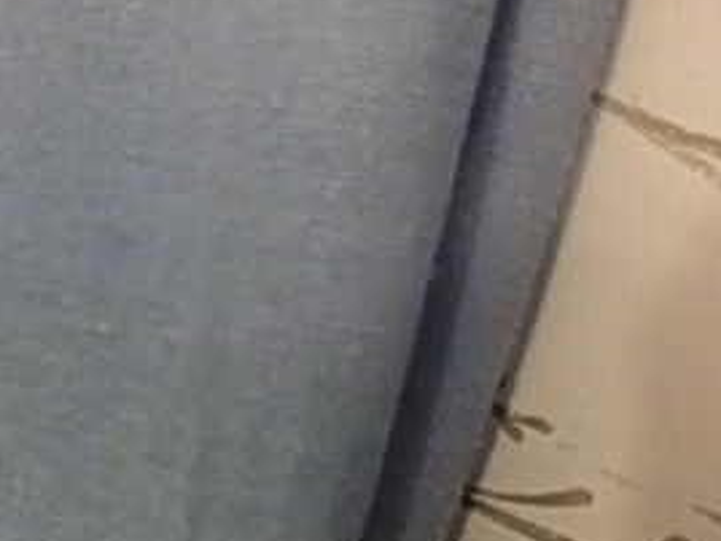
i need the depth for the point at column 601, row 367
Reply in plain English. The distance from the camera to the point at column 601, row 367 is 7.8cm.
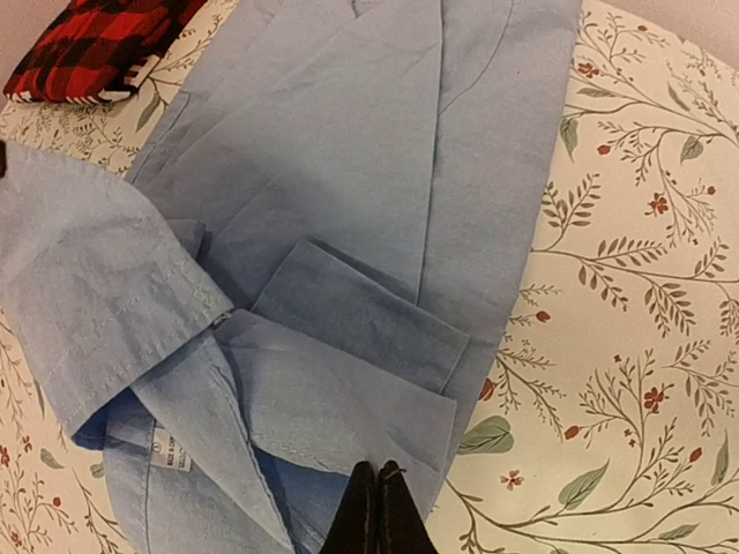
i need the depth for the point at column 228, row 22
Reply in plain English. The distance from the camera to the point at column 228, row 22 is 26.6cm.
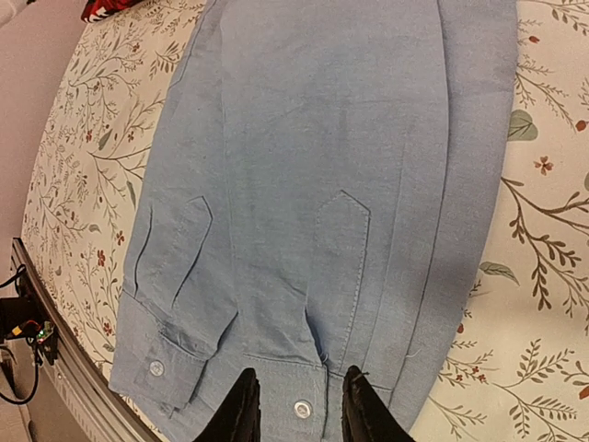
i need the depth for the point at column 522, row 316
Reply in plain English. The distance from the camera to the point at column 522, row 316 is 13.2cm.
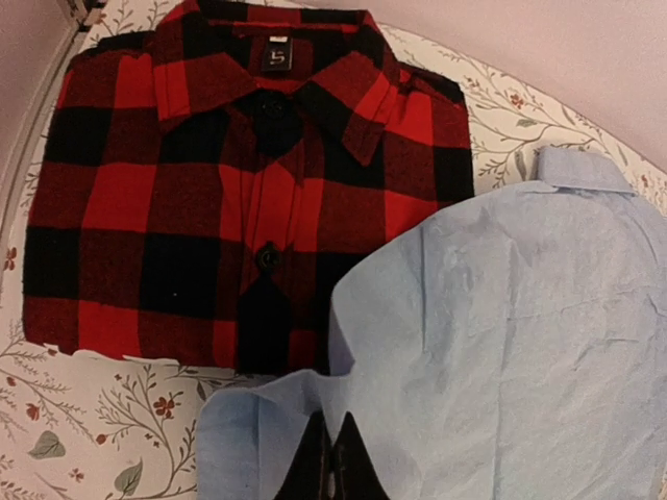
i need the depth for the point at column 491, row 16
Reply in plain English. The distance from the camera to the point at column 491, row 16 is 23.0cm.
